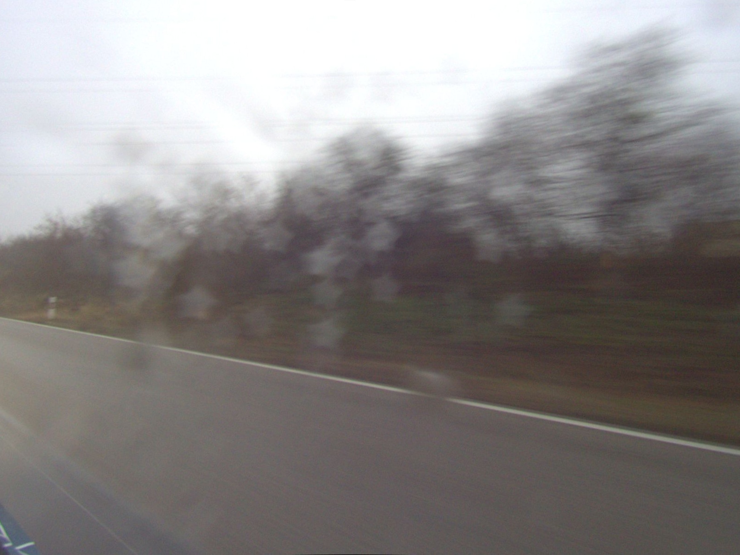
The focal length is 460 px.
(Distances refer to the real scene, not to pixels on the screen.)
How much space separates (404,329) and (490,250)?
8.59 feet

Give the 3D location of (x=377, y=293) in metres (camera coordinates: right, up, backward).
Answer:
(0.19, -0.41, -12.21)

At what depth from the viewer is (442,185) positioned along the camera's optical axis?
457 inches

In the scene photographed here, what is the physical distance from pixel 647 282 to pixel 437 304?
3961 millimetres

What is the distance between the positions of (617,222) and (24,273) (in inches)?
1558

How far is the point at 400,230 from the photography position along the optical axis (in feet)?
47.8

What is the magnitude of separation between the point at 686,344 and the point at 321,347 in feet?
22.4

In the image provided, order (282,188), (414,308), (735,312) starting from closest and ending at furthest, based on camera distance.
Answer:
1. (735,312)
2. (414,308)
3. (282,188)

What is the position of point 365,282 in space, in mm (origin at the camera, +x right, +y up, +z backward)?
(-142, -144, -12420)

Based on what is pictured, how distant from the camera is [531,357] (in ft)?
27.4

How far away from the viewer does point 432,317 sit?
10.2 meters

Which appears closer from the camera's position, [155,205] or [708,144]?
[708,144]

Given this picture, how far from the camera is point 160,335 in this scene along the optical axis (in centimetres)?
1334

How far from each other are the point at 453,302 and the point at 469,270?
2.95 ft

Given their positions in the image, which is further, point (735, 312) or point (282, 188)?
point (282, 188)

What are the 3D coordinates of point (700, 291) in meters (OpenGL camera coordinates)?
(5.56, -0.23, -7.98)

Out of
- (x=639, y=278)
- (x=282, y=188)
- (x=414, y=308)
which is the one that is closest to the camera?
(x=639, y=278)

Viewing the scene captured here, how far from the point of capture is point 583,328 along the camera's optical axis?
27.2 feet

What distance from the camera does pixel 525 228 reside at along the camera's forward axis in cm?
1013

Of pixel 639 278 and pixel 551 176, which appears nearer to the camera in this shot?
pixel 639 278

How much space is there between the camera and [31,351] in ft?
33.4

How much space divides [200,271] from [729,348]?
17.3m

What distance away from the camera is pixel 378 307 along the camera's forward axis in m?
11.5
